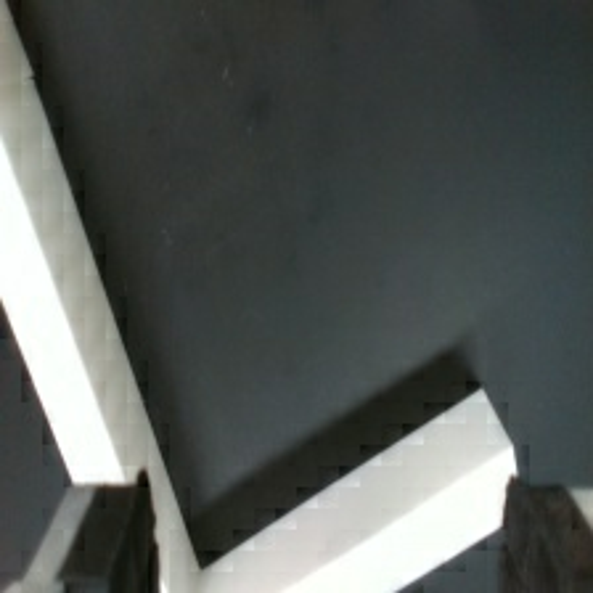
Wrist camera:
* **lens-to-spot at [154, 432] distance:** 20.2 cm.
* **lens-to-spot at [353, 398] distance:** 20.2 cm.
* **lens-to-spot at [387, 131] distance:** 17.9 cm.
* **lens-to-spot at [491, 435] distance:** 18.4 cm.
* **lens-to-spot at [472, 348] distance:** 19.9 cm.
* **lens-to-spot at [279, 559] distance:** 19.4 cm.
* **camera-to-spot at [366, 199] distance:** 18.4 cm.
